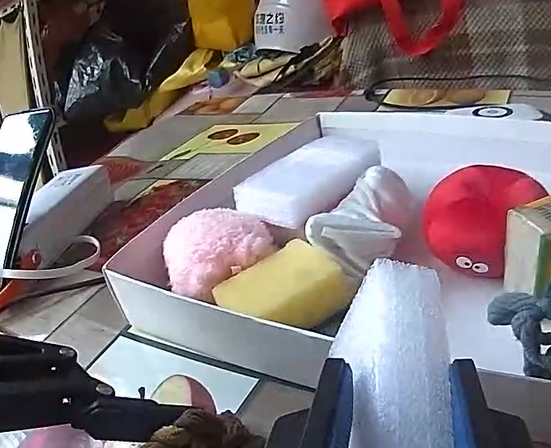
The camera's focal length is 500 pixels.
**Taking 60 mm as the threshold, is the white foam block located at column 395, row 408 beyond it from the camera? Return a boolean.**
true

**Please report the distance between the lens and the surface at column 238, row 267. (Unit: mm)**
About 248 mm.

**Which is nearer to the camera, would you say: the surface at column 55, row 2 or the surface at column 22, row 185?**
the surface at column 22, row 185

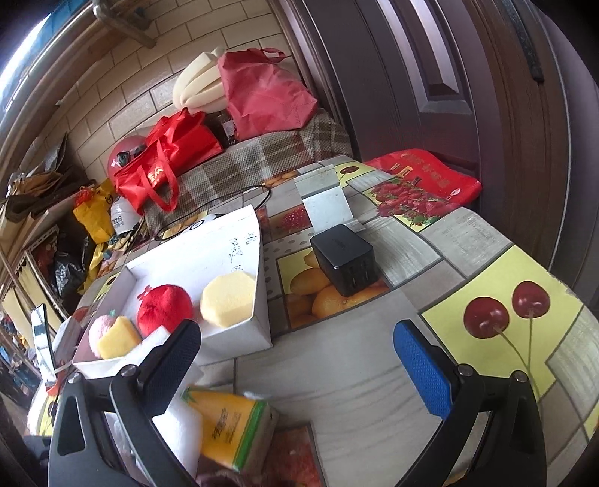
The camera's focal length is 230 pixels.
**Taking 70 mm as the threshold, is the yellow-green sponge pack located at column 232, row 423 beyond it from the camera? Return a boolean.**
true

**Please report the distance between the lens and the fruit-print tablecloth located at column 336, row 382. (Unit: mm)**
About 138 mm.

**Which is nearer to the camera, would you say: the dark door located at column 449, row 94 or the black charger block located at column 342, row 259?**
the black charger block

